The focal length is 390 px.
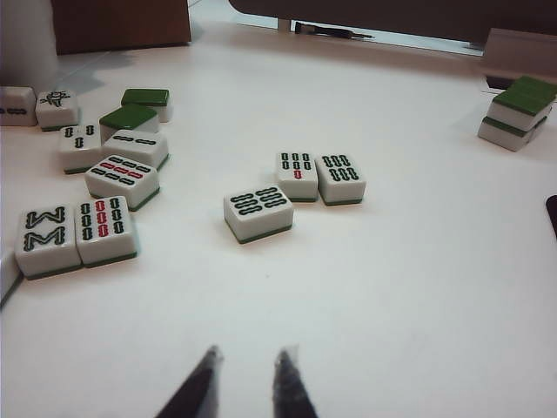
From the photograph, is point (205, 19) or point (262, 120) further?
point (205, 19)

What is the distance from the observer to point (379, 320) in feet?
0.787

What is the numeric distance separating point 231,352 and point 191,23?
0.665 m

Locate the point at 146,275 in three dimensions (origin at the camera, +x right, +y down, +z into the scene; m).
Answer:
(-0.090, 0.043, 0.257)

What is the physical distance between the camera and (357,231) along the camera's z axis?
0.303 m

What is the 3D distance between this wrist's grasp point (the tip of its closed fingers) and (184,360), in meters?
0.133

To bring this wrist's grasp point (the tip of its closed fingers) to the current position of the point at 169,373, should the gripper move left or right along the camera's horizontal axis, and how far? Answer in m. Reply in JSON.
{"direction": "left", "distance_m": 0.051}

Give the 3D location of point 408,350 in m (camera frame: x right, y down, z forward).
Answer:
(0.070, 0.080, 0.225)

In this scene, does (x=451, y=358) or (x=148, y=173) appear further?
(x=148, y=173)

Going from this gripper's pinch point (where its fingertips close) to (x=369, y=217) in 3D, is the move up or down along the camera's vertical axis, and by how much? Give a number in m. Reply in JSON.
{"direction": "up", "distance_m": 0.032}

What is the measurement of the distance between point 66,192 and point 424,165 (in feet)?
1.051

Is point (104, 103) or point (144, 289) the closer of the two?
point (144, 289)

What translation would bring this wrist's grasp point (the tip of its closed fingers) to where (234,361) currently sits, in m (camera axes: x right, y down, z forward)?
(-0.018, 0.044, 0.119)

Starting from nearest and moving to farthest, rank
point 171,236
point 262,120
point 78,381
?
point 78,381 → point 171,236 → point 262,120

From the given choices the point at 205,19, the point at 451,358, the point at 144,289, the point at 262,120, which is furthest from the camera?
the point at 205,19

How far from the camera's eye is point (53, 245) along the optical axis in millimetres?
243

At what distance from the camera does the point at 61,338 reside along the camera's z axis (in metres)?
0.219

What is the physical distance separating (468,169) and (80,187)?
35.1cm

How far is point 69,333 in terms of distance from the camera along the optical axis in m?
0.221

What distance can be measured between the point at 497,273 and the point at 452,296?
4.4 cm

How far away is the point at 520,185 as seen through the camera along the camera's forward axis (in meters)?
0.365

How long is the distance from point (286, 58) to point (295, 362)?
0.495 m

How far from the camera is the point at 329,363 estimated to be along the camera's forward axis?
0.709ft

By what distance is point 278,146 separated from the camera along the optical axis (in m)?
0.397

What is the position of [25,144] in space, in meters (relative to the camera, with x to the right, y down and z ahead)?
(-0.248, -0.063, 0.378)

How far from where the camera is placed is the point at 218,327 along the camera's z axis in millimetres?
229

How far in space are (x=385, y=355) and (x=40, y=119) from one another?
1.267ft
